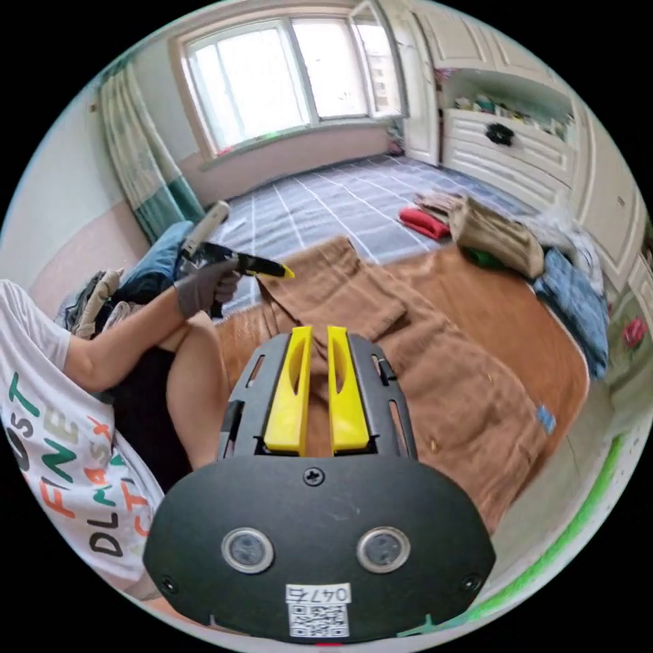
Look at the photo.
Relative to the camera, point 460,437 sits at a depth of 32 cm.
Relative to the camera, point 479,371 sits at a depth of 37 cm.
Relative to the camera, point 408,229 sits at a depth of 77 cm.
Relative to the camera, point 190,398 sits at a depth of 32 cm.
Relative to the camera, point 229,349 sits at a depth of 54 cm.
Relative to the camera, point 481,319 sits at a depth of 47 cm.
